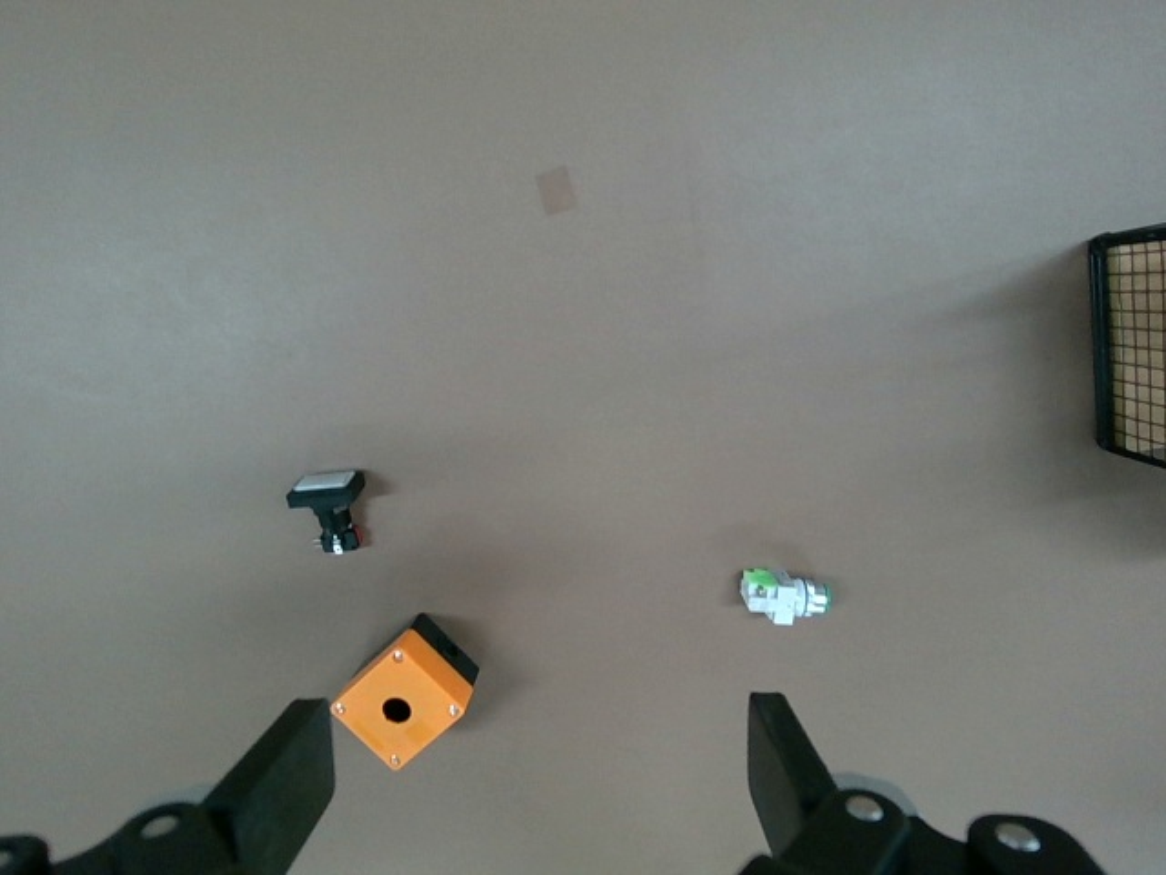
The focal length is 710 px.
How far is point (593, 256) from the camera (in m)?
0.51
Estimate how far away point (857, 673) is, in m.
0.57
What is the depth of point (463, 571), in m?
0.57
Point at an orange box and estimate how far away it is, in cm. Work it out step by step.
Location: (410, 693)
Opposite edges: (373, 658), (445, 730)
Size in the image = sqrt((445 - 373)^2 + (730 - 658)^2) = 102 px
Physical size: about 7.6 cm
Distance from the camera = focal length * physical size / size in the image = 710 * 7.6 / 102 = 52.9 cm
